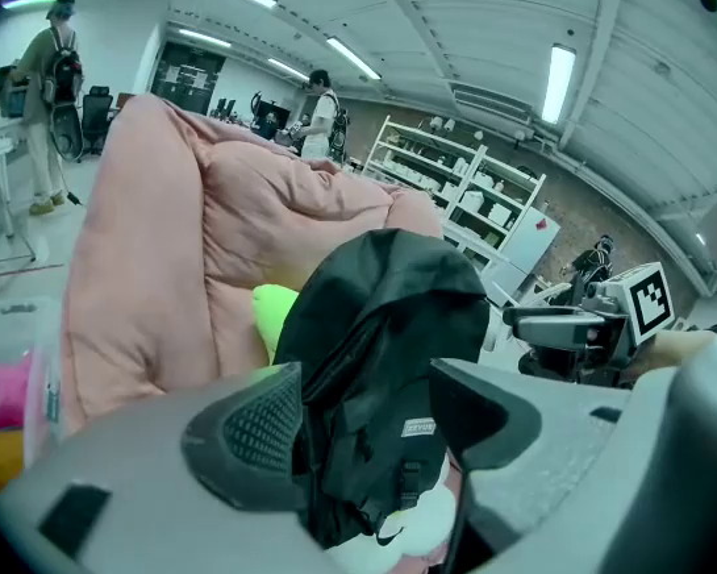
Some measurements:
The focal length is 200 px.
Has the spot at pixel (488, 216) got more than 17 feet of space between it and the camera? Reply YES or NO.
=> NO.
Find the distance between the spot at pixel (541, 215) and the spot at pixel (213, 215). Use a full sentence.
=> The 3D distance between the spot at pixel (541, 215) and the spot at pixel (213, 215) comes to 11.5 feet.
Not the pixel distance, the real one: how far is the spot at pixel (488, 216) from the spot at pixel (384, 88)? Use a full sentence.
=> A string stretched from the spot at pixel (488, 216) to the spot at pixel (384, 88) would measure 12.1 feet.
Please report the distance between the lens and the spot at pixel (504, 138). Use a full sentence.
=> The distance between the lens and the spot at pixel (504, 138) is 7.9 feet.
